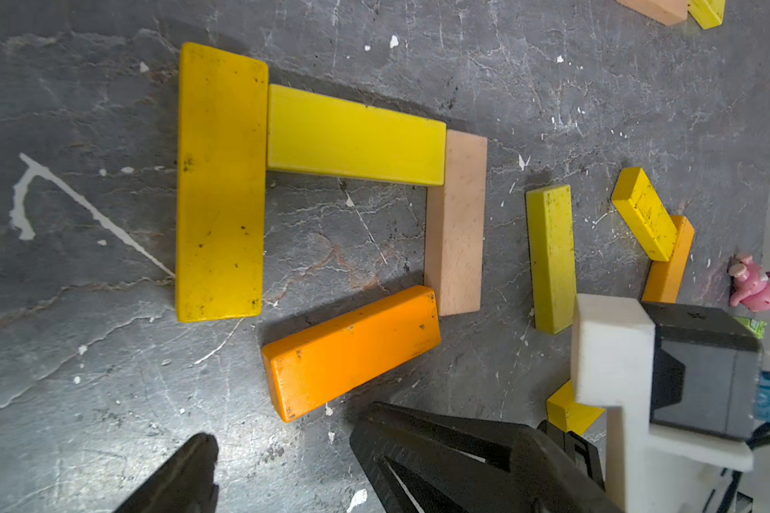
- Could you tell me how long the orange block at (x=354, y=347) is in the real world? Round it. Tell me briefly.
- It's about 3 in long.
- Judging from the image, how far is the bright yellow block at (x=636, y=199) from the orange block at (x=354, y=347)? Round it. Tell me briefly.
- It comes to 10 in.
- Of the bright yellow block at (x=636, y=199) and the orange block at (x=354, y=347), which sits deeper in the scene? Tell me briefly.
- Farther: the bright yellow block
